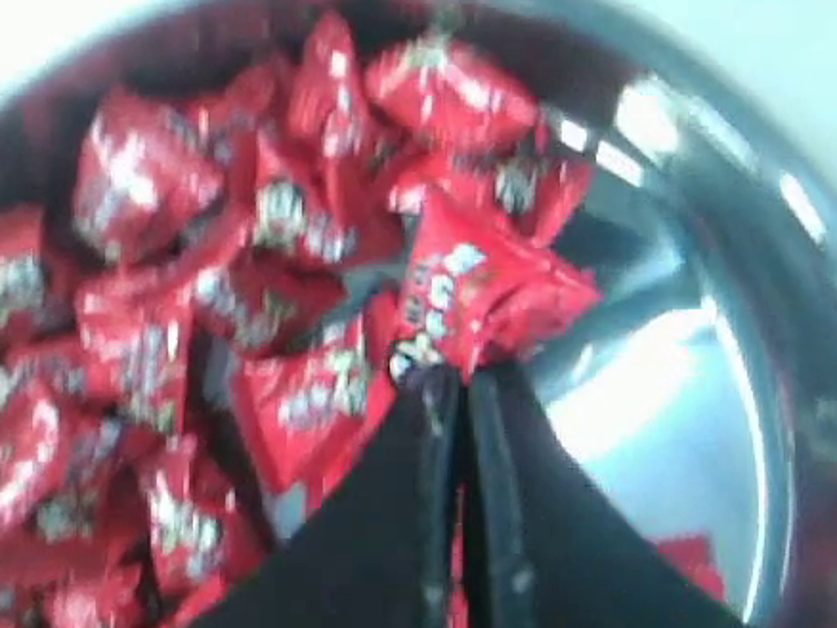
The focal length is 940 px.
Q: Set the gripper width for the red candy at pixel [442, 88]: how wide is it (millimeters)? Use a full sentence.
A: A gripper closing on the red candy at pixel [442, 88] needs an opening of about 22 mm.
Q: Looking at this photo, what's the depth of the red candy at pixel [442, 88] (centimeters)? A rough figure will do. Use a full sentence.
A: The red candy at pixel [442, 88] is at a depth of 19 cm.
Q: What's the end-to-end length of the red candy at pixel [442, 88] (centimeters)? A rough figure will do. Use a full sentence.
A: The estimated length of the red candy at pixel [442, 88] is 3 cm.
